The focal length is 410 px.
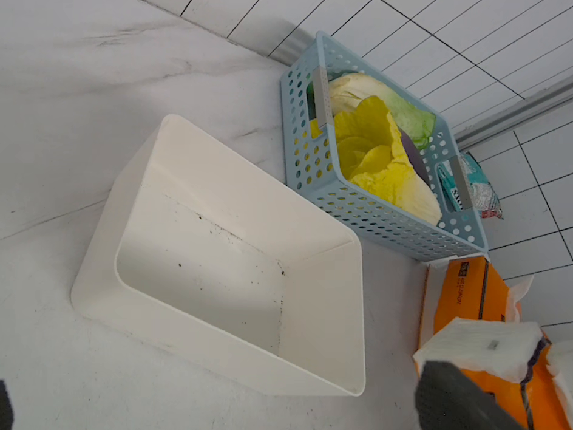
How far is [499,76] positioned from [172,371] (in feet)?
2.399

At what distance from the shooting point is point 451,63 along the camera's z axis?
0.728m

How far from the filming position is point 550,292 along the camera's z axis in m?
0.840

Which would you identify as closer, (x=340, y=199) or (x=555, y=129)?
(x=340, y=199)

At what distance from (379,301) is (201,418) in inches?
11.30

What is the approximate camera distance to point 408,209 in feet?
1.736

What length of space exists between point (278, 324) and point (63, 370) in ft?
0.694

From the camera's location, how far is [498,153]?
915 mm

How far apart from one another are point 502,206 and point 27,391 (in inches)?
34.35

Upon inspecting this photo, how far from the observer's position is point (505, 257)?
0.891 meters

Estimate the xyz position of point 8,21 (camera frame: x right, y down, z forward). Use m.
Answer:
(-0.244, -0.160, 0.303)

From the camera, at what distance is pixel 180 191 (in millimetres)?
372

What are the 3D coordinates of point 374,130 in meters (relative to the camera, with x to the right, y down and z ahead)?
(0.096, -0.093, 0.501)

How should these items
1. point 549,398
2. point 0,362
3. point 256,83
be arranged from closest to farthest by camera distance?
1. point 0,362
2. point 549,398
3. point 256,83

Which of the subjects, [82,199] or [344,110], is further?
[344,110]

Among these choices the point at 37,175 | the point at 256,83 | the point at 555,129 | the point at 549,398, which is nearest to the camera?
the point at 37,175

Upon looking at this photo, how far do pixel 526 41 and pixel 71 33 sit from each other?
0.683 m

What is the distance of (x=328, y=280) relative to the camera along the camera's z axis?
0.410m

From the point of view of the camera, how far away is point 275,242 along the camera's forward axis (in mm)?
425

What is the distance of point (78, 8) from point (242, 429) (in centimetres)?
39.7

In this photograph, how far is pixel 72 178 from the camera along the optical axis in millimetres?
308

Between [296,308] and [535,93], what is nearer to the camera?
[296,308]

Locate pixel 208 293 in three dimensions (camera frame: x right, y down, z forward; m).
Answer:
(-0.072, 0.065, 0.374)
